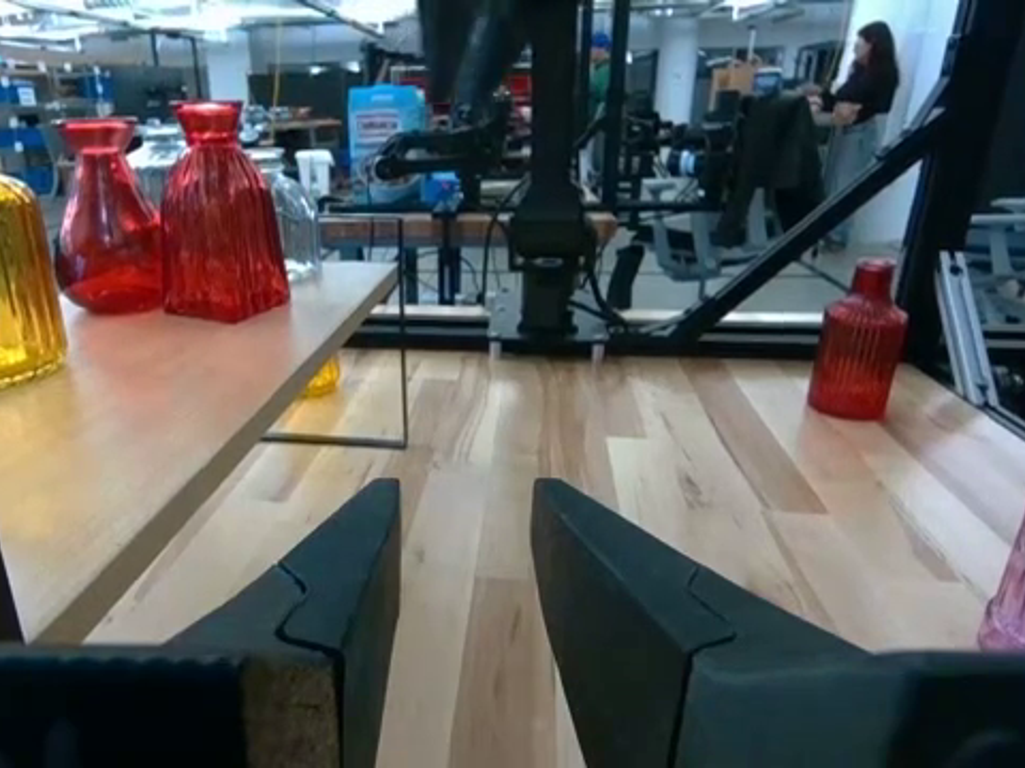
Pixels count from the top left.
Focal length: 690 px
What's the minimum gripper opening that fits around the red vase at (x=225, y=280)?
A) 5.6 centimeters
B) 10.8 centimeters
A) 5.6 centimeters

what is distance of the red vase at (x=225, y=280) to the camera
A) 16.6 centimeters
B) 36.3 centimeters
B) 36.3 centimeters

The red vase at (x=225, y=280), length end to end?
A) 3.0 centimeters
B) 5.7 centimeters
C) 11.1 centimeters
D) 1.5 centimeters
C) 11.1 centimeters

